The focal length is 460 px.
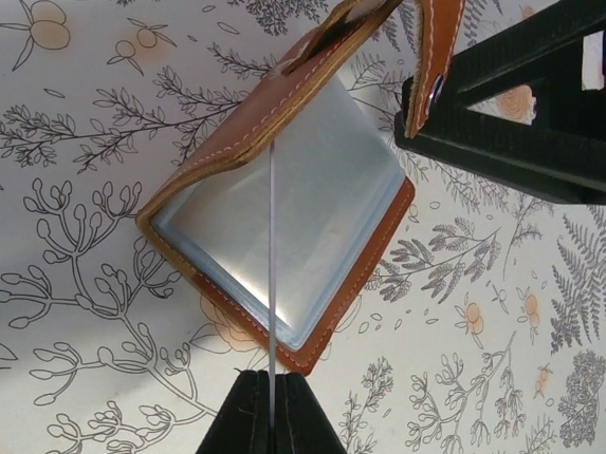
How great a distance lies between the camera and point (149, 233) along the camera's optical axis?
143 millimetres

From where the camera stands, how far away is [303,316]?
0.556ft

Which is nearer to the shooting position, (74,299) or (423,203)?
(74,299)

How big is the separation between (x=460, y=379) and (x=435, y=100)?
0.512 feet

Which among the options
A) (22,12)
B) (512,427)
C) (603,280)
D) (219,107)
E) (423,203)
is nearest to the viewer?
(22,12)

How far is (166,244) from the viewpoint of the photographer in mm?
144

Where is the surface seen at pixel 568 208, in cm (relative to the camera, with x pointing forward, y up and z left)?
(31.7, 1.2, -17.5)

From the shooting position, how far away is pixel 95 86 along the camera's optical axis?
0.138 metres

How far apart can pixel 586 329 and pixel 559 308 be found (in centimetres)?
3.8

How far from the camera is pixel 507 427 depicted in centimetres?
25.7

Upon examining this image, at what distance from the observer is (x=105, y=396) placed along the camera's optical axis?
0.435 ft

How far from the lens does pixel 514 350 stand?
26.6 centimetres

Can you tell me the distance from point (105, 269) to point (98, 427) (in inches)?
1.85

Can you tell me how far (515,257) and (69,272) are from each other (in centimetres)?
23.9

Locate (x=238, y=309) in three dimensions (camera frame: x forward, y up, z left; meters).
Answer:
(0.154, -0.028, 0.022)

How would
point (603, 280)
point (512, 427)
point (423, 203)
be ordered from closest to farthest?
point (423, 203)
point (512, 427)
point (603, 280)

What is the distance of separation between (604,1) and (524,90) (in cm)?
18.5

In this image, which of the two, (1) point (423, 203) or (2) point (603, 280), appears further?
(2) point (603, 280)

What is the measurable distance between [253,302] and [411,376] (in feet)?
0.325

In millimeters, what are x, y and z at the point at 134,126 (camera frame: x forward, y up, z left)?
(145, 33, 55)

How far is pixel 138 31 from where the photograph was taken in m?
0.147

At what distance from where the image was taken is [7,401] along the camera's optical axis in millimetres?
117

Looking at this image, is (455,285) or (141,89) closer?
(141,89)
